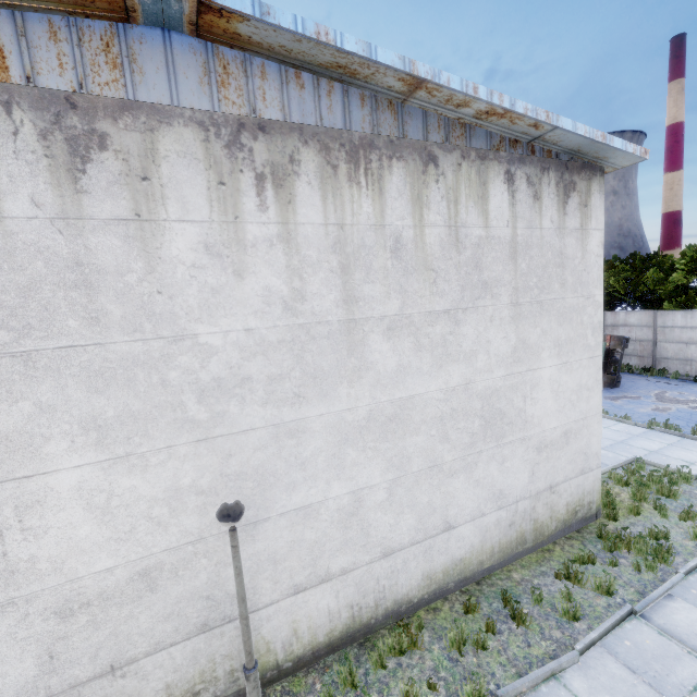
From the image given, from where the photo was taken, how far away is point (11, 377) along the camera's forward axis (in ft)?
12.1

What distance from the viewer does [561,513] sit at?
7.73 metres

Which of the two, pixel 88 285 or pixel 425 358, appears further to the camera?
pixel 425 358

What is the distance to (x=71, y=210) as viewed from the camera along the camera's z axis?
12.4 ft

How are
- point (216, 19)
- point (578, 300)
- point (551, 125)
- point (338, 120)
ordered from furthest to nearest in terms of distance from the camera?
point (578, 300) > point (551, 125) > point (338, 120) > point (216, 19)

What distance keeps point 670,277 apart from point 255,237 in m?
26.7

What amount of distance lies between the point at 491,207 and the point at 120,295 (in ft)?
19.5

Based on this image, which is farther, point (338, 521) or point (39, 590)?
point (338, 521)

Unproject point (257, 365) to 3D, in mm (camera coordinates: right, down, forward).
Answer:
(-1237, 230, 4742)

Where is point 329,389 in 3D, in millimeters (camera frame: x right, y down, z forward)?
(-285, 610, 5203)

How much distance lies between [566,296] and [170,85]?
7.58 meters

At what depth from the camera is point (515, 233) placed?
6488 mm

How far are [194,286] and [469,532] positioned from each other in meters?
6.42

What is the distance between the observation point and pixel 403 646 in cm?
546

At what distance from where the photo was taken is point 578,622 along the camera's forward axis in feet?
19.0

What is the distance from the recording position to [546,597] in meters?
6.32

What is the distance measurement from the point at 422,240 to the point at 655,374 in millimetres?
22026

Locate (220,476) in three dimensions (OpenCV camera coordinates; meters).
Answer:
(-1.71, 1.71, 4.66)

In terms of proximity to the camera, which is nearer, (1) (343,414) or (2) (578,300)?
(1) (343,414)

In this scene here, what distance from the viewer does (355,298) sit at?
526 centimetres

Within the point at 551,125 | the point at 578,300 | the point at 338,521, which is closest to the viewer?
the point at 338,521

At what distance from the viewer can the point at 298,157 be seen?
4742 millimetres

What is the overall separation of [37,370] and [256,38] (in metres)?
4.55
